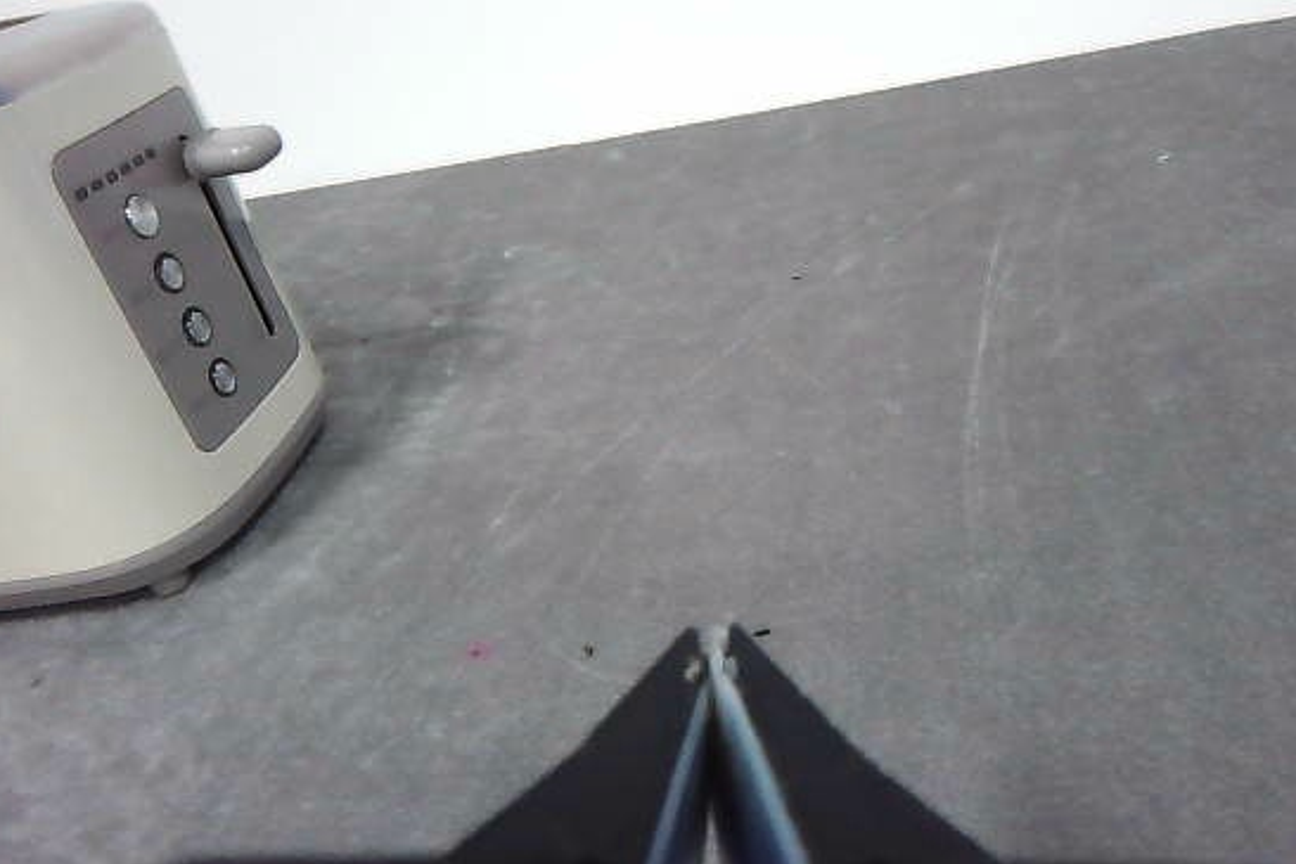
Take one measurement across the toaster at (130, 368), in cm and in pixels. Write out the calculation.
Physical span ≈ 20.1 cm
Opposite edges: (130, 3), (130, 588)
Span in the image = 588 - 3 = 585 px
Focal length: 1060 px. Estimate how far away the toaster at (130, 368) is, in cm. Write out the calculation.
Depth = focal length * physical span / span in the image = 1060 * 20.1 / 585 = 36.4 cm
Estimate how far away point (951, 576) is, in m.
0.314
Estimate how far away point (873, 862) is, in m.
0.078
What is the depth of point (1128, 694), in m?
0.266
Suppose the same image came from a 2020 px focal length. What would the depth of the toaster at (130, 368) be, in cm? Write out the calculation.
Depth = focal length * physical span / span in the image = 2020 * 20.1 / 585 = 69.4 cm
